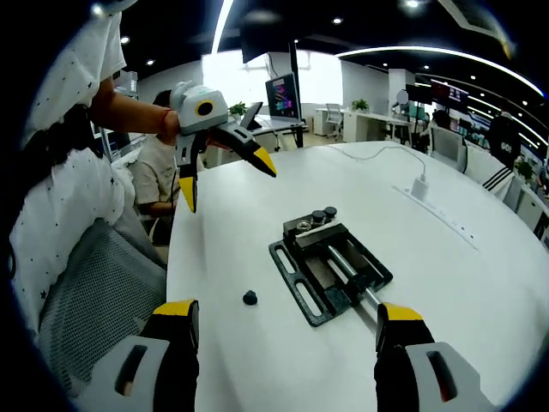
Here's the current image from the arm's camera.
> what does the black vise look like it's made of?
Metal, painted or coated black
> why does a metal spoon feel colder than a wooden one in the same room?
Metal conducts heat away from your hand faster than wood does, so it feels colder even at the same temperature.
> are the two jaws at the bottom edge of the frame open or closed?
They're open, with a wide gap between them.
> Is it the surface at [353, 351] or the surface at [194, 215] that's farther from the camera? Format: JSON
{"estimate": "surface at [194, 215]"}
> how far away is the spot near [250, 297] from the surface at [194, 215]
Measure in cm. Format: JSON
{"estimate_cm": 26.9}
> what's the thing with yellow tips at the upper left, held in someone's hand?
It's a hand-held gripper with dark, yellow-tipped fingers.
> how far away is the spot near [250, 297] from the camera in this shot
Measure in cm. Format: JSON
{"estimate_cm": 20.9}
> Where along the depth axis is the surface at [300, 354], counting from the camera, in cm? Format: JSON
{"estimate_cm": 15.8}
